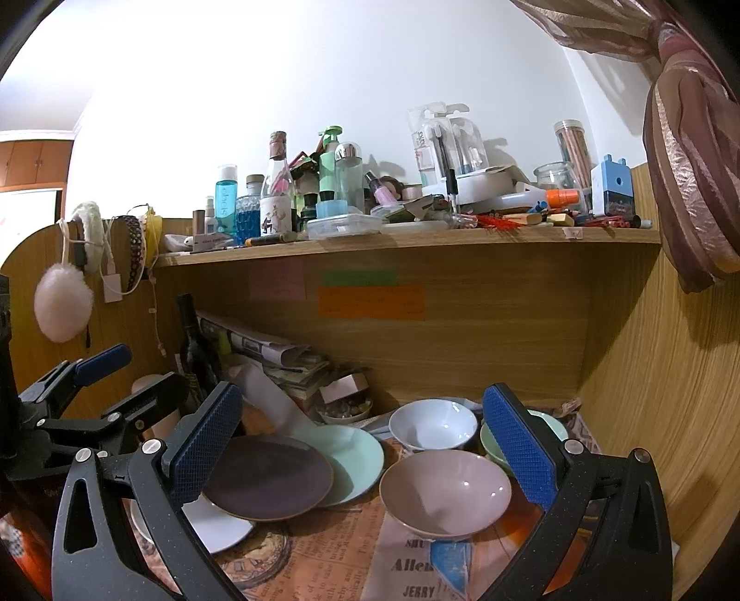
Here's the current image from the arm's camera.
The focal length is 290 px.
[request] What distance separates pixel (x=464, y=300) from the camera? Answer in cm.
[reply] 47.3 cm
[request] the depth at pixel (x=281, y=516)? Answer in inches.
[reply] 9.9 in
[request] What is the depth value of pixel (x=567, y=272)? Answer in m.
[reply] 0.398 m
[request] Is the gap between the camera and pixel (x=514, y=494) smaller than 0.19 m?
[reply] no
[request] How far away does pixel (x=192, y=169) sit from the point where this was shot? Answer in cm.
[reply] 60.5 cm
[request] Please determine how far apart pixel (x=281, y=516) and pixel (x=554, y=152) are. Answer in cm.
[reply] 69.0 cm
